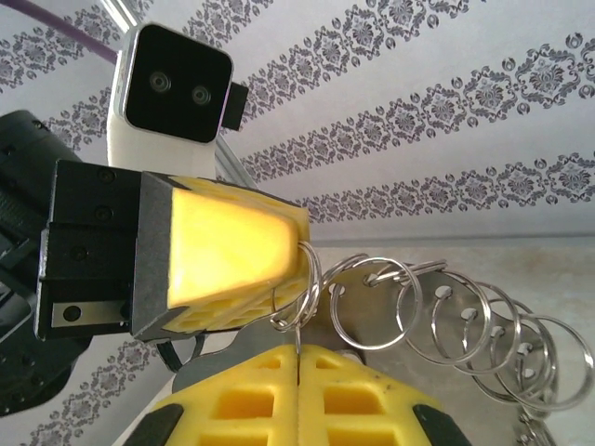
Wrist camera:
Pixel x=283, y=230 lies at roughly 97 mm from the camera.
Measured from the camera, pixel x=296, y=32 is 542 mm away.
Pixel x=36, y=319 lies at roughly 132 mm from the camera.
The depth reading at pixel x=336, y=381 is 72 mm.
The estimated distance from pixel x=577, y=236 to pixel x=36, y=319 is 564 mm.
